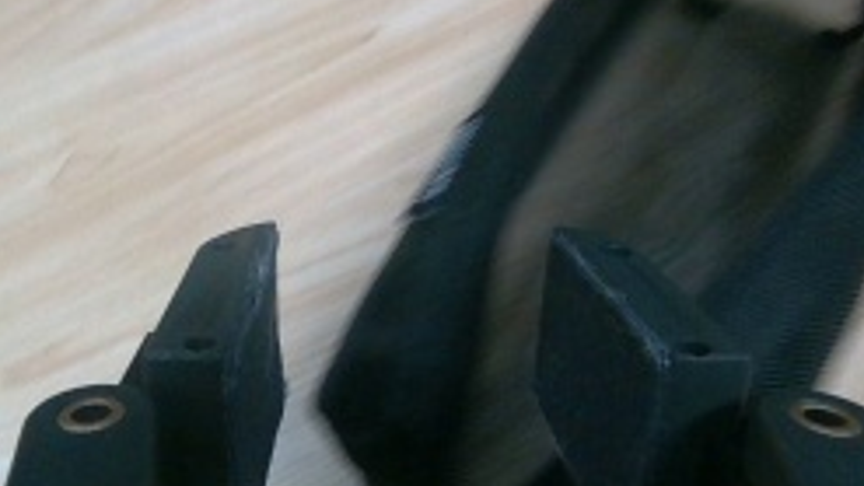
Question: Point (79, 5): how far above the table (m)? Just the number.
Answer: 0.000

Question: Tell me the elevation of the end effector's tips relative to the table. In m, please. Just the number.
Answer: 0.070

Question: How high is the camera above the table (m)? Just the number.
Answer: 0.171

